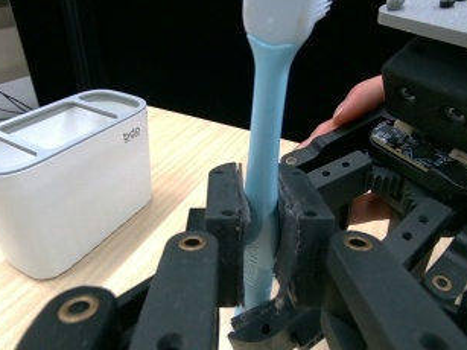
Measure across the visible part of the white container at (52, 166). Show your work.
Physical size ≈ 12.7 cm
Edges: (36, 110), (106, 236)
Size in the image = √((106 - 36)² + (236 - 110)²) = 144 px
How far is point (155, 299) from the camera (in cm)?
5.6
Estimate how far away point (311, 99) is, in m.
0.87
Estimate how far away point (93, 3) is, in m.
1.11
